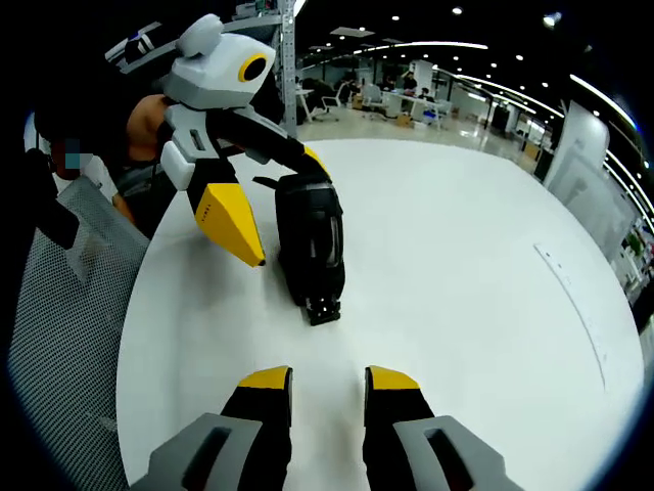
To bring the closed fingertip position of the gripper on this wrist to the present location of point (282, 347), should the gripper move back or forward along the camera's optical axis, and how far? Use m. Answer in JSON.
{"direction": "forward", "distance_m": 0.024}

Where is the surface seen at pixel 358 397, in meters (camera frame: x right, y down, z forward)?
(0.020, 0.095, 0.126)

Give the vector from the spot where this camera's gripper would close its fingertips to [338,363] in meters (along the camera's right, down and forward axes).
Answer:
(0.003, 0.014, 0.017)

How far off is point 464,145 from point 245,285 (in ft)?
13.52

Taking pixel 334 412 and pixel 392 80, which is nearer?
pixel 334 412

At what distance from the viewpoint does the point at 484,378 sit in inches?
4.92

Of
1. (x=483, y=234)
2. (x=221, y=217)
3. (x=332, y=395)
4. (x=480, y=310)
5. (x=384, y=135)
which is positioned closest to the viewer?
(x=221, y=217)

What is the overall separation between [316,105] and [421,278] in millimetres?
4534

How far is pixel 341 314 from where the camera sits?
0.555 feet

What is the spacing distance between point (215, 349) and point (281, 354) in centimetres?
5.5

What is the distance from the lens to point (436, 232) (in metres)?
0.24

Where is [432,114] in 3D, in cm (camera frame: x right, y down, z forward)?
(207.7, -289.9, 325.5)

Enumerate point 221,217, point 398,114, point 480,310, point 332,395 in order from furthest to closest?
point 398,114 → point 480,310 → point 332,395 → point 221,217

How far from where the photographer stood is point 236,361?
13.9cm

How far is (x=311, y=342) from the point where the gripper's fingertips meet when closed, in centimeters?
3.3

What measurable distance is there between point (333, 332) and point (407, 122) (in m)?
4.30

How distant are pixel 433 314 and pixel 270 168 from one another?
0.37 meters

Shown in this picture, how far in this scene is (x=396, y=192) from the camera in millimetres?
293

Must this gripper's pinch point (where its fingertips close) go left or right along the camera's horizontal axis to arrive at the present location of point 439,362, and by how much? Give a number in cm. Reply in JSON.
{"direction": "right", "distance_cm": 8.3}

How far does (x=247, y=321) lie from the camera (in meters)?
0.16

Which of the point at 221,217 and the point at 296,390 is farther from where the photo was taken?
the point at 296,390

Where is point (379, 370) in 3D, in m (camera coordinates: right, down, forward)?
(0.025, 0.055, 0.094)

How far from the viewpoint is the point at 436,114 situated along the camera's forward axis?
3179 mm

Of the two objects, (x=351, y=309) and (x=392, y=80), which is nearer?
(x=351, y=309)

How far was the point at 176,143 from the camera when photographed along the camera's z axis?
0.276 feet

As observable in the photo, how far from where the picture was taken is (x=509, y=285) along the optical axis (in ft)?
0.61
